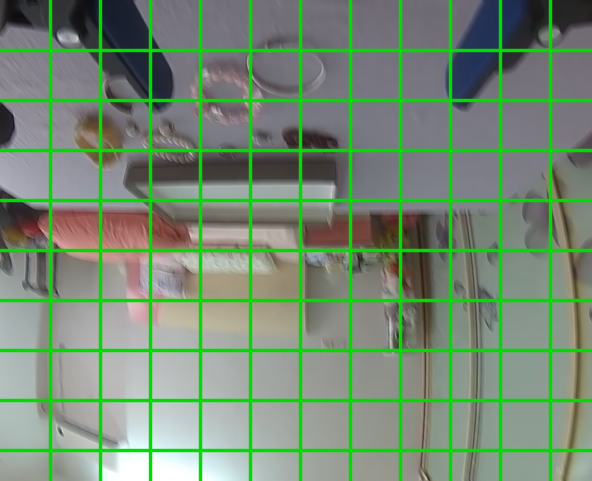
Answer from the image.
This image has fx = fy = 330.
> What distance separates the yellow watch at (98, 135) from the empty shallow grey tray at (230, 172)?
0.191 m
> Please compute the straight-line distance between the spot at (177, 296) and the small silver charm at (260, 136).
2.340 m
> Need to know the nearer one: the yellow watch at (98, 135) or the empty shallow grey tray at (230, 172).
The yellow watch
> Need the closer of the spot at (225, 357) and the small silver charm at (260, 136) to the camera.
The small silver charm at (260, 136)
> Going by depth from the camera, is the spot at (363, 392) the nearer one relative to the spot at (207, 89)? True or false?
False
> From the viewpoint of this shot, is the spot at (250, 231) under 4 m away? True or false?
True
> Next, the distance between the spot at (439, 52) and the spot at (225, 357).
2.517 m
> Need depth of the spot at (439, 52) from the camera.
0.238 m
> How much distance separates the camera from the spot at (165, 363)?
2.435 m
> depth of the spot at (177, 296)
2.468 m
